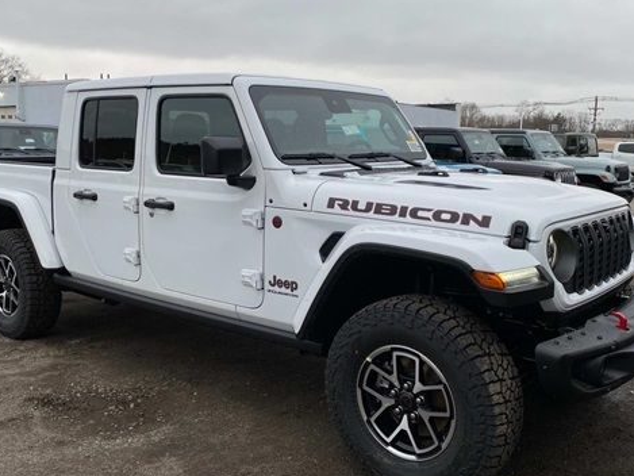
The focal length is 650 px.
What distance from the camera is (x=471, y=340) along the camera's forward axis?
2.78m

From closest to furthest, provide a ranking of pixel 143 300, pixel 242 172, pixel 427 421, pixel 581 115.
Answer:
pixel 427 421
pixel 242 172
pixel 143 300
pixel 581 115

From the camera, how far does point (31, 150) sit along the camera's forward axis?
10452mm

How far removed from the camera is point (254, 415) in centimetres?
388

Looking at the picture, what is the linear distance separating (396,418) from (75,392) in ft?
7.38

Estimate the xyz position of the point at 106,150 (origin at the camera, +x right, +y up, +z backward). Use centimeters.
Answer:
(-143, 59, -439)

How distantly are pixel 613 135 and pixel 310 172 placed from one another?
63511mm

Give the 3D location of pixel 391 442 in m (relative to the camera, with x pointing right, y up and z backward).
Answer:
(0.35, -0.97, -3.05)

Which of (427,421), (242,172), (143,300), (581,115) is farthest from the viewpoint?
(581,115)

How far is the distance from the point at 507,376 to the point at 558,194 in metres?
1.13

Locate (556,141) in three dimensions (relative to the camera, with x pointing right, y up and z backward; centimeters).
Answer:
(584, 236, -1601)

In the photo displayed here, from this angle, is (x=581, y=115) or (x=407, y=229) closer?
(x=407, y=229)

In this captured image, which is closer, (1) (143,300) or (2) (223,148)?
(2) (223,148)

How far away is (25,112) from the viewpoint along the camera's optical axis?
3403 cm

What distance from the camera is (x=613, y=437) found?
3.64 metres

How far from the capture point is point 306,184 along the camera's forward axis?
3377mm

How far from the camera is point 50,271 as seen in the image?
489 centimetres

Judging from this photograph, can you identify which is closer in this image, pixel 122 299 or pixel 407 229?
pixel 407 229

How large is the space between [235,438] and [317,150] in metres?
1.68

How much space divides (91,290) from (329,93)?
2.15 m

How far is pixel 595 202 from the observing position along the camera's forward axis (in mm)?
3381

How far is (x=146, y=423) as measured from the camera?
148 inches

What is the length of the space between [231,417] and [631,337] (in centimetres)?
223
